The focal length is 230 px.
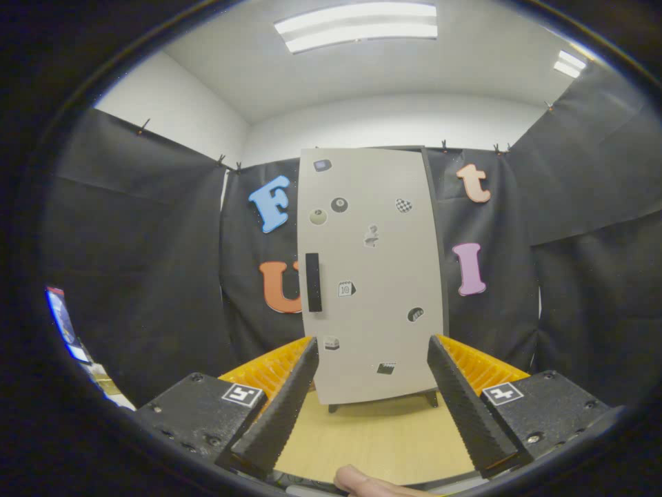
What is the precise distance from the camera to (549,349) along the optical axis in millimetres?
618

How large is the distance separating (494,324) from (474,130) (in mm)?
1559

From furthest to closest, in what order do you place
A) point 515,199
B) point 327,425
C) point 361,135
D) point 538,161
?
point 361,135
point 515,199
point 538,161
point 327,425

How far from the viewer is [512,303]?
895 millimetres

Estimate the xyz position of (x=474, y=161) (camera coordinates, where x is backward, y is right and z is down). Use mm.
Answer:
(-1091, 848, -639)

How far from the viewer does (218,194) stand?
1.24m

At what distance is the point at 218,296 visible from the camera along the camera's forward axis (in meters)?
1.15

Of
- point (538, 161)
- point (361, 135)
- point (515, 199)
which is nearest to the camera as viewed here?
point (538, 161)

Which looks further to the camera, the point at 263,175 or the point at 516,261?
the point at 263,175

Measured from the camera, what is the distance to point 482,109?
122.6 centimetres

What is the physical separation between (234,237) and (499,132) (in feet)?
6.70

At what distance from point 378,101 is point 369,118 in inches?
11.56

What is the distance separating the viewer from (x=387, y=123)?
1.50 metres

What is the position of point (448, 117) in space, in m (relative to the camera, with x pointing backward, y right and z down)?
(-1.317, 0.858, -1.211)

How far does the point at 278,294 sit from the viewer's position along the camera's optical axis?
3.682 ft

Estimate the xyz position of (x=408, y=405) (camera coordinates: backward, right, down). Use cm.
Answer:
(-55.7, 23.6, 61.6)

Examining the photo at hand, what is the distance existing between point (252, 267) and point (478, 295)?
122.7cm

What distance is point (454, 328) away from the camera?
986 mm

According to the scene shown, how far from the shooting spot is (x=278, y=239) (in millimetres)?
1174

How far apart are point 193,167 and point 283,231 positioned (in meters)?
0.73

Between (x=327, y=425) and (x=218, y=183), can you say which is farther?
(x=218, y=183)

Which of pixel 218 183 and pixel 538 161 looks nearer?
pixel 538 161

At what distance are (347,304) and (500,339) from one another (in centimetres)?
105.8
